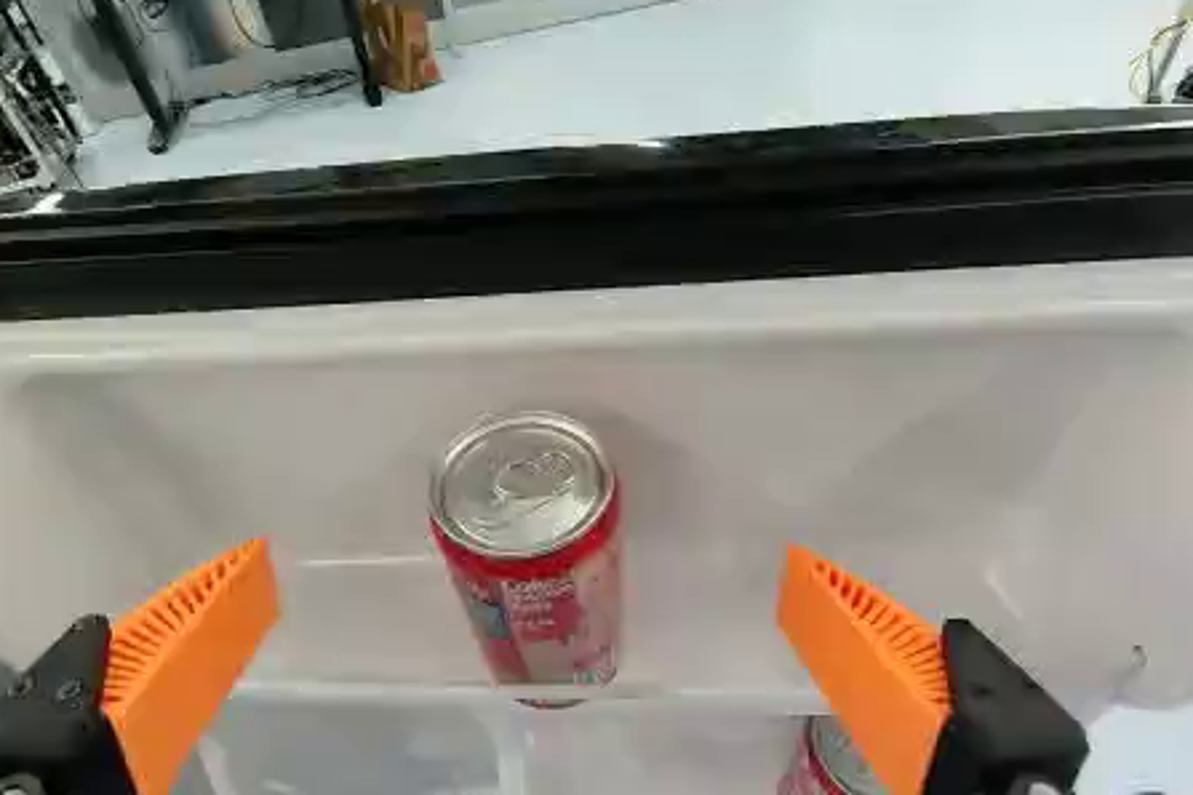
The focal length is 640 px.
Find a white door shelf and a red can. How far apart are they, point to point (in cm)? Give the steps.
White door shelf: pixel (190, 428), depth ≈ 23.6 cm
Red can: pixel (535, 564), depth ≈ 16.9 cm
Offset in the image plane ≈ 13.1 cm
Depth offset = 23.6 - 16.9 = 6.7 cm
Distance = sqrt(offset in the image plane^2 + depth offset^2) = sqrt(13.1^2 + 6.7^2) = 14.7 cm
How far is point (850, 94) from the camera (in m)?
2.133
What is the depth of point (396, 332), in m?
0.184
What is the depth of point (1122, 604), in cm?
19.3
